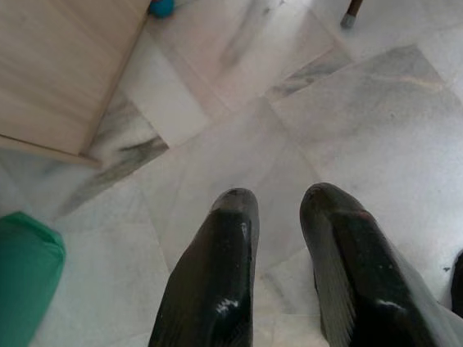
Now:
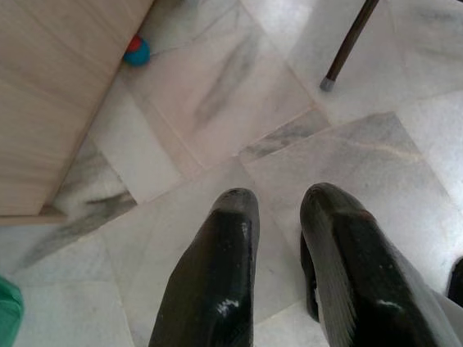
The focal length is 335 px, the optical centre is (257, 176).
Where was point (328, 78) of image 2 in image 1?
[348, 13]
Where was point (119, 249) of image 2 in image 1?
[153, 191]
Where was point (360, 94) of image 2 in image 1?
[381, 29]
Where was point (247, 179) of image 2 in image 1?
[274, 118]
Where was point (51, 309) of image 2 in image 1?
[91, 252]
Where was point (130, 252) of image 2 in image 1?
[164, 194]
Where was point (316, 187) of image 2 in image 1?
on the gripper
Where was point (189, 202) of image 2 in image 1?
[219, 143]
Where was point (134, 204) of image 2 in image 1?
[166, 148]
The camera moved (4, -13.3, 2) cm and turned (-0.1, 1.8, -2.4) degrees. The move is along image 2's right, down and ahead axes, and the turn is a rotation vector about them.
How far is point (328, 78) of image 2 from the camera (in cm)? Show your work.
Match in image 1: (348, 13)
Lens distortion: small
Corrected for the turn = (348, 13) rotated by (0.1, -1.8, 2.4) degrees = (344, 17)
Shift in y = 17 - 78 = -61 px
Pixels from centre = 17 - 176 = -159 px
Depth = (focal length * move down - pixels from centre * move ahead) / shift = (335 * (-13.3) - (-159) * 2) / (-61) = (-4455.5 - (-318)) / (-61) = -4137.5 / (-61) = 67.8 cm
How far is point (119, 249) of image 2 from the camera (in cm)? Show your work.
Match in image 1: (153, 191)
Lens distortion: small
Corrected for the turn = (153, 191) rotated by (0.1, -1.8, 2.4) degrees = (141, 186)
Shift in y = 186 - 249 = -63 px
Pixels from centre = 186 - 176 = 10 px
Depth = (focal length * move down - pixels from centre * move ahead) / shift = (335 * (-13.3) - 10 * 2) / (-63) = (-4455.5 - 20) / (-63) = -4475.5 / (-63) = 71.0 cm
